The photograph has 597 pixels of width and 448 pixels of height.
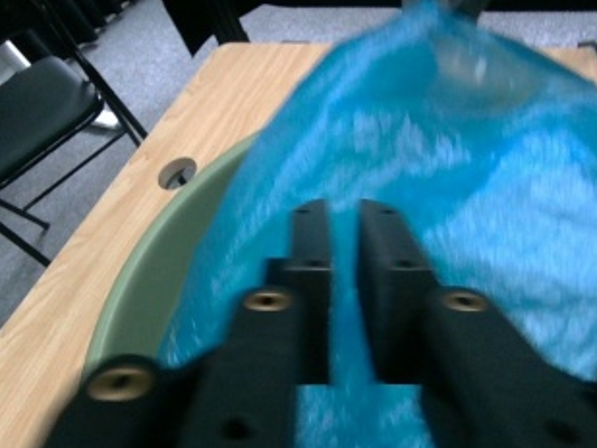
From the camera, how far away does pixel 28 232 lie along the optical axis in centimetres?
146.0

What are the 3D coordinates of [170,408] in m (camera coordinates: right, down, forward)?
(-0.019, 0.027, 0.061)

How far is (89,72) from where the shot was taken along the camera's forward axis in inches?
40.39

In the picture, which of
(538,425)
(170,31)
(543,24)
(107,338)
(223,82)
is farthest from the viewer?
(170,31)

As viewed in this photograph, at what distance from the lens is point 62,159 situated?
1.621 m

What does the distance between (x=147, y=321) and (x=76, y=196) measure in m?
1.532

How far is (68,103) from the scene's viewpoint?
3.298 ft

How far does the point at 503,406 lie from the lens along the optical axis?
1.96 inches

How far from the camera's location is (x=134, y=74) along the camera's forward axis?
6.136ft

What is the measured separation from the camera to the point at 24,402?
377mm

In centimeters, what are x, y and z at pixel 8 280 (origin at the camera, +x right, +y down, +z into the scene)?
(-93.5, 18.4, 135.5)

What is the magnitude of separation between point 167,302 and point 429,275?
0.132 metres

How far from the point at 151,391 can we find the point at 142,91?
6.296ft

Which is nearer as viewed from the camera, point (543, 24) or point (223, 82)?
point (223, 82)

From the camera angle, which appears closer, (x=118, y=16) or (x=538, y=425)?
(x=538, y=425)

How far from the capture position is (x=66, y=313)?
42.2cm
